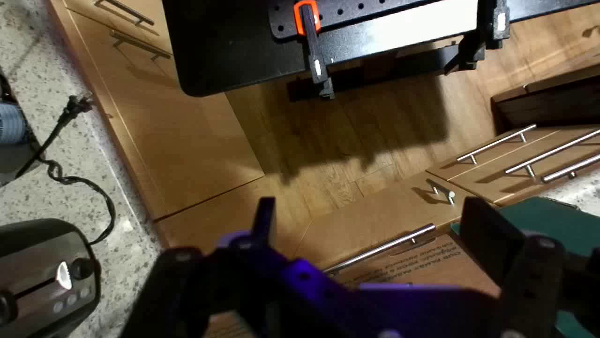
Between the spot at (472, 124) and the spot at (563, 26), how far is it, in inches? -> Around 16.5 in, point to point.
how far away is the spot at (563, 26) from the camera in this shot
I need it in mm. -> Maybe 1127 mm.
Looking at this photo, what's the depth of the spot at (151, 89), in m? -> Maybe 0.745 m.
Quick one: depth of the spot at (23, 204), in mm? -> Close to 502 mm.
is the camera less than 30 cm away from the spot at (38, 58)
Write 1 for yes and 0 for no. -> 0
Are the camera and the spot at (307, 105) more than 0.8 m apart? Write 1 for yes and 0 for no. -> 1
